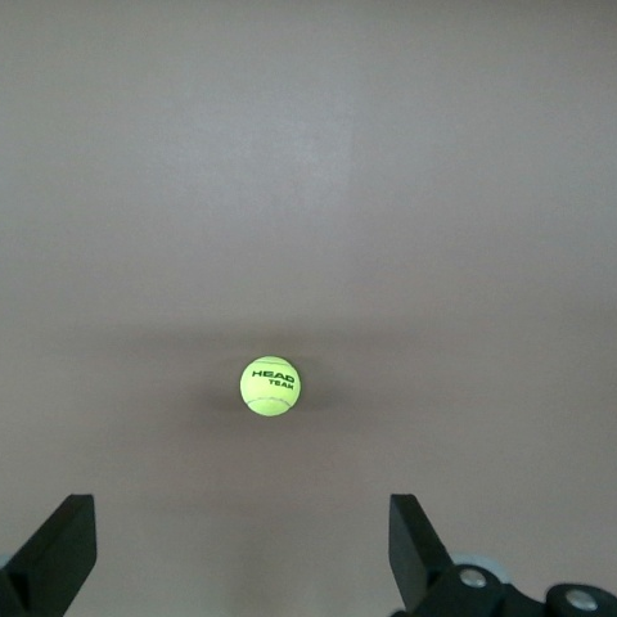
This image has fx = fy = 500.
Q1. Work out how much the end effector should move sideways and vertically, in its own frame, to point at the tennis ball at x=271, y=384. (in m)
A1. 0.006 right, 0.046 down

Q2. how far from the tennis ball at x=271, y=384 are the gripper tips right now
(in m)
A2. 0.369

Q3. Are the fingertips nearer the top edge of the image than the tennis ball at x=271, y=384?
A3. no

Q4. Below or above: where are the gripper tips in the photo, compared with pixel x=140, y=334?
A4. below

